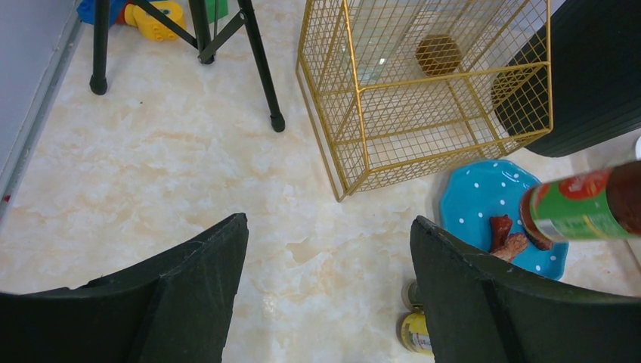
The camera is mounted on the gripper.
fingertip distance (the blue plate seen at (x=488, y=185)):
41.1 centimeters
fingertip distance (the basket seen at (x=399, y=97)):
40.9 centimeters
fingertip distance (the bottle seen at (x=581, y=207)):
21.6 centimeters
